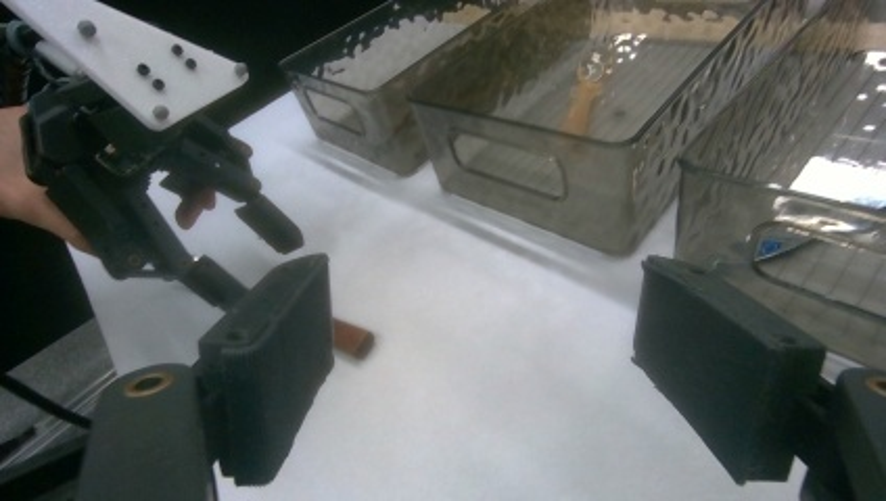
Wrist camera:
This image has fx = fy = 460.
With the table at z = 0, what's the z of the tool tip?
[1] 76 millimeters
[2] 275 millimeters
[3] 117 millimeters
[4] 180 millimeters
3

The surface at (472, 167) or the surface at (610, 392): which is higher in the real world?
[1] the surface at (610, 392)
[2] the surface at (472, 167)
2

